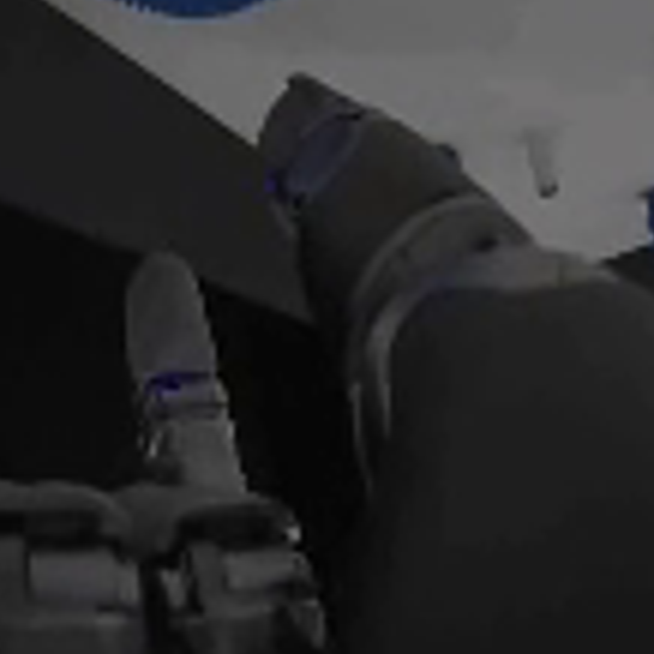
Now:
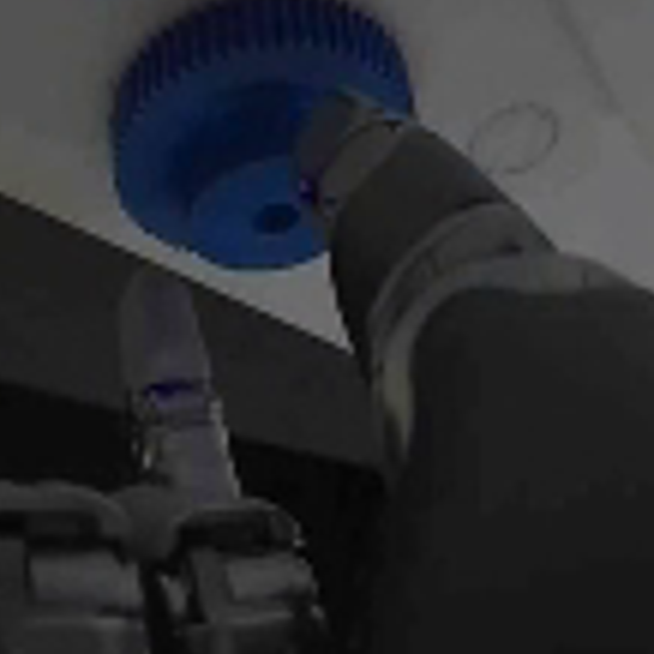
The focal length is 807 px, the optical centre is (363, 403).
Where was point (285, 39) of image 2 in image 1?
out of view
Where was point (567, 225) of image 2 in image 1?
[501, 37]
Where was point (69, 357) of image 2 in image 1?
out of view
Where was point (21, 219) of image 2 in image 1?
out of view
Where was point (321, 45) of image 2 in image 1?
out of view
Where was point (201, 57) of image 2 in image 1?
out of view
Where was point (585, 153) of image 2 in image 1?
out of view
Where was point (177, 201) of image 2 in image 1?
out of view
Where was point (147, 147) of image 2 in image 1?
out of view
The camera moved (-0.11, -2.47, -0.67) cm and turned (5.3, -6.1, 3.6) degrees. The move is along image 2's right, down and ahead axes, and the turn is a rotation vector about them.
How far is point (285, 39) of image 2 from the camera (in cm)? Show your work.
Same point in image 1: out of view, so can't triangulate
Depth ≈ 13.0 cm
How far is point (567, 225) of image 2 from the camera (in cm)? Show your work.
Same point in image 1: (501, 37)
Lens distortion: too large to triangulate
Depth ≈ 22.5 cm
